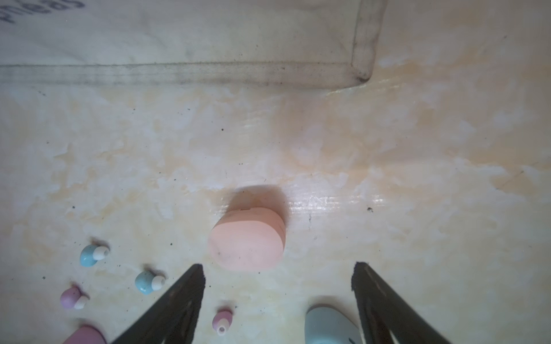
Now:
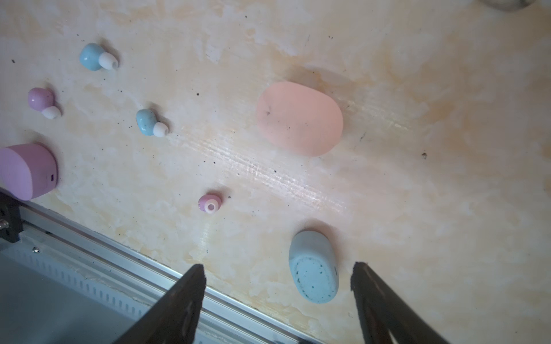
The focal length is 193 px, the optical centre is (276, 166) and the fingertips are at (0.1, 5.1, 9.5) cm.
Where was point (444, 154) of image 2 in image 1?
[386, 200]
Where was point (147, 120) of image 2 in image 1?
[143, 283]
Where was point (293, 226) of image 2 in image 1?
[300, 308]
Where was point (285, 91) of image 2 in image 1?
[222, 232]
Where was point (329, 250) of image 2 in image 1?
[339, 323]
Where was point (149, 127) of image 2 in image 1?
[147, 287]
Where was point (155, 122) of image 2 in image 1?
[152, 279]
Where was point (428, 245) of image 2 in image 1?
[427, 276]
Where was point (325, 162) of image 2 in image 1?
[293, 249]
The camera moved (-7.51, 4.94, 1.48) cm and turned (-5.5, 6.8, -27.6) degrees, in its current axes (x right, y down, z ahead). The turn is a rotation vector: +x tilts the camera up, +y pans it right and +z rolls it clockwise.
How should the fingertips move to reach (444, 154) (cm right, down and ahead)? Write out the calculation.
Match in image 1: (386, 200)
Lens distortion: small
Without the rotation = (386, 200) rotated by (5.5, -6.8, 27.6) degrees = (335, 219)
Parallax in x = 335 - 444 = -109 px
Pixels from centre = 335 - 276 = 59 px
Depth = (focal length · move right - pixels from centre · move ahead) / parallax = (193 · (-7.51) - 59 · 1.48) / (-109) = (-1449.43 - 87.32) / (-109) = -1536.75 / (-109) = 14.1 cm
Right of the camera = (x - centre x) · depth / focal length = (444 - 276) · 14.1 / 193 = 12.3 cm
Down from the camera = (y - centre y) · depth / focal length = (154 - 166) · 14.1 / 193 = -0.9 cm
From the fingertips = (right, down, depth) - fingertips = (12.3, -0.9, 14.1) - (0.1, 5.1, 9.5) = (12.2, -6.0, 4.6) cm
If I closed now, would that point be between the fingertips? no
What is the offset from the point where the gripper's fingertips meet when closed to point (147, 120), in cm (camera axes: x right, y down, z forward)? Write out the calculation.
Match in image 1: (143, 283)
Lens distortion: small
Without the rotation = (143, 283) rotated by (5.5, -6.8, 27.6) degrees = (73, 187)
Parallax in x = 73 - 147 = -74 px
Pixels from centre = 73 - 276 = -203 px
Depth = (focal length · move right - pixels from centre · move ahead) / parallax = (193 · (-7.51) - (-203) · 1.48) / (-74) = (-1449.43 - (-300.44)) / (-74) = -1148.99 / (-74) = 15.5 cm
Right of the camera ≈ -10.5 cm
Down from the camera ≈ -3.4 cm
From the fingertips = (right, down, depth) - fingertips = (-10.5, -3.4, 15.5) - (0.1, 5.1, 9.5) = (-10.6, -8.5, 6.0) cm
If I closed now, would that point be between the fingertips? no
